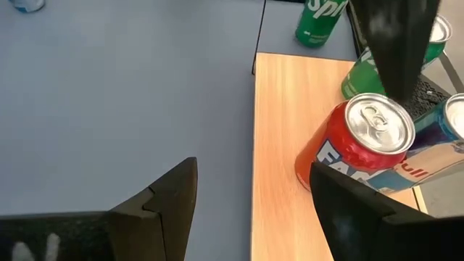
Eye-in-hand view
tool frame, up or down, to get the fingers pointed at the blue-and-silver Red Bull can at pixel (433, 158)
down
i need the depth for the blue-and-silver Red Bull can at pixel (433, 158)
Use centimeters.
19.4
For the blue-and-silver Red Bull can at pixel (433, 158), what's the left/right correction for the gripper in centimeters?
right: 15.4
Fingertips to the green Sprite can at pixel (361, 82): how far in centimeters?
25.1
